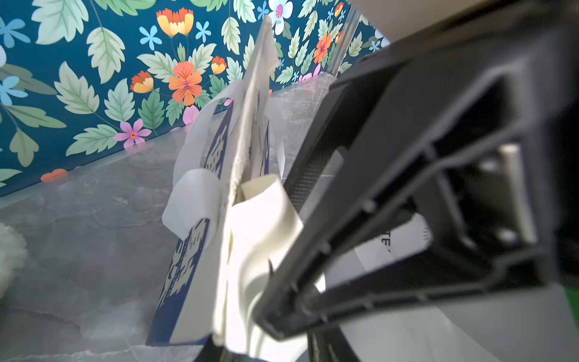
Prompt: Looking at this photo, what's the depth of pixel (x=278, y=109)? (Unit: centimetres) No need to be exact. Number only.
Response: 55

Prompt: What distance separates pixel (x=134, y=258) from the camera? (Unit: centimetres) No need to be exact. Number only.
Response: 28

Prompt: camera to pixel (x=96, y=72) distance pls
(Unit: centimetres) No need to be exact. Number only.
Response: 29

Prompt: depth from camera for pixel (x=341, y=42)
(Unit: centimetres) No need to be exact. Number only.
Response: 70

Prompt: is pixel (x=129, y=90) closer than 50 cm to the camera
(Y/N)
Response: Y

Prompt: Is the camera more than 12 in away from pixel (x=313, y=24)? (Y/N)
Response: Y

